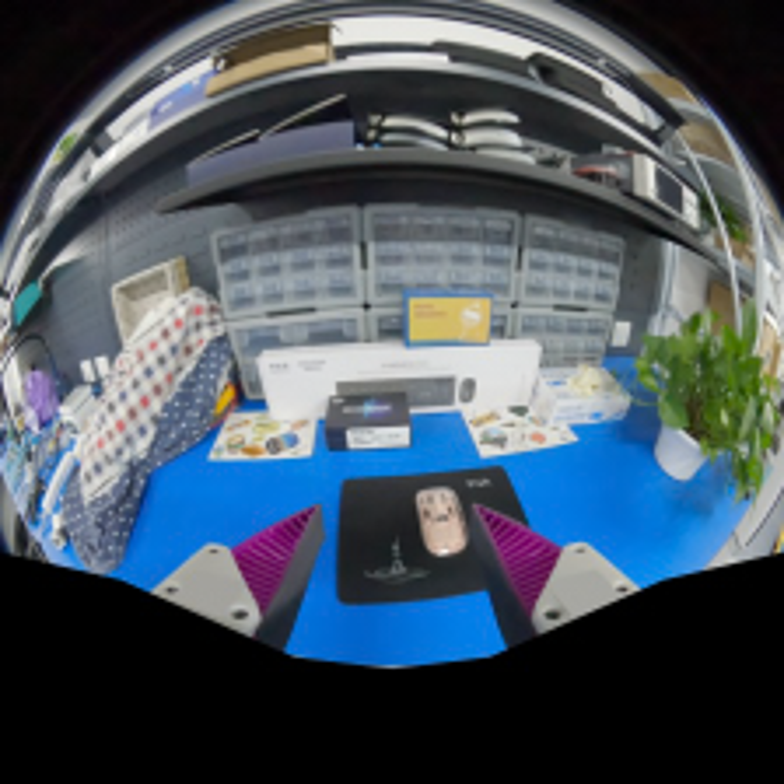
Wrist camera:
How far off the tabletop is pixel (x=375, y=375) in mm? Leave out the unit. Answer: 96
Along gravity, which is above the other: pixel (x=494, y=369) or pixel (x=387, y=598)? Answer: pixel (x=494, y=369)
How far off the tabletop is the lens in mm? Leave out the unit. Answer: 362
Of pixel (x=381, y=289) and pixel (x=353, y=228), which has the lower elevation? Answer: pixel (x=381, y=289)
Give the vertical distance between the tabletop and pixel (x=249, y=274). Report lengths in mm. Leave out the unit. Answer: 293
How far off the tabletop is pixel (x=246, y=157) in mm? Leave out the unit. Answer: 506
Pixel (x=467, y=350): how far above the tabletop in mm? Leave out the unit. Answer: 136
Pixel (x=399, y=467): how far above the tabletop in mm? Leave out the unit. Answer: 0
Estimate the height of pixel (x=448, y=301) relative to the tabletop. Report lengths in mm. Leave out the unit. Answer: 227
